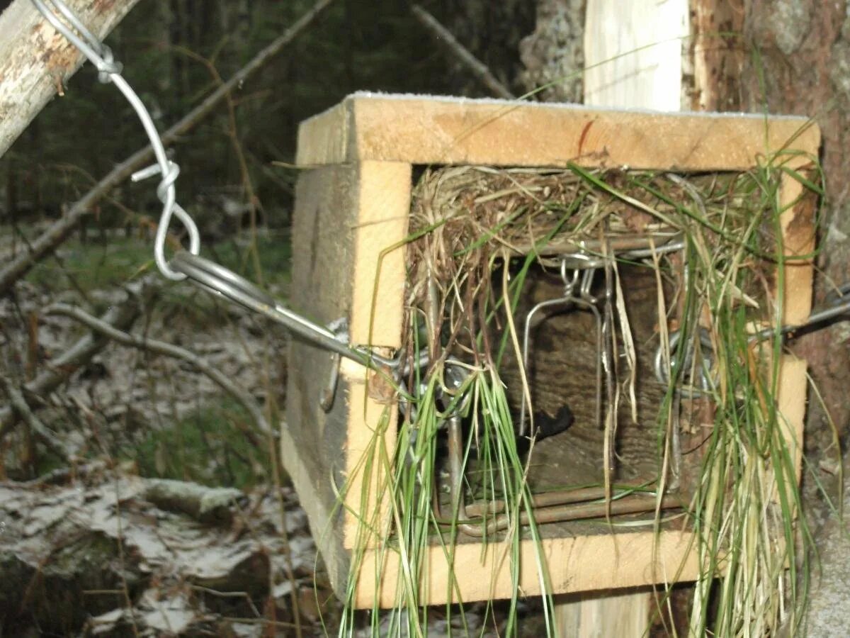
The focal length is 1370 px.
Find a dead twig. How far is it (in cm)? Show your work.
Location: (165, 351)
Opposite edges: (52, 303), (270, 428)
Span in pixels = sqrt((270 - 52)^2 + (428 - 303)^2) = 251 px
Real span ≈ 24.1 cm
Depth = focal length * real span / span in pixels = 1370 * 24.1 / 251 = 131.5 cm
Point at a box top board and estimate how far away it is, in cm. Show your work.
Location: (542, 135)
Opposite edges: (300, 131), (819, 140)
Span in pixels = sqrt((819 - 300)^2 + (140 - 131)^2) = 519 px
Real span ≈ 20.9 cm
Depth = focal length * real span / span in pixels = 1370 * 20.9 / 519 = 55.2 cm
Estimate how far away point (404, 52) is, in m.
1.872
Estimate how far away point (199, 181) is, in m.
1.859
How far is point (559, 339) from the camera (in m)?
0.755
